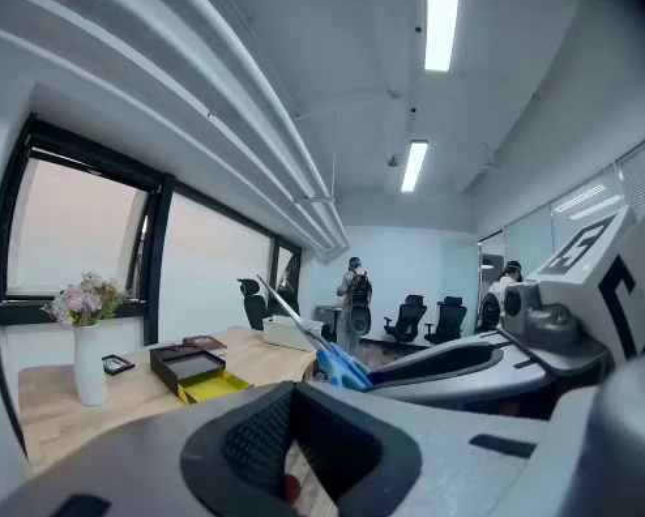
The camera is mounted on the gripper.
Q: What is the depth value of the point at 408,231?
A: About 4.11 metres
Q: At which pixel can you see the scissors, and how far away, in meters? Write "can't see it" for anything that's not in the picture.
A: 337,367, 0.11 metres
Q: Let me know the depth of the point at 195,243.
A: About 1.42 metres
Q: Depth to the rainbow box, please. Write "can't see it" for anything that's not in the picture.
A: can't see it
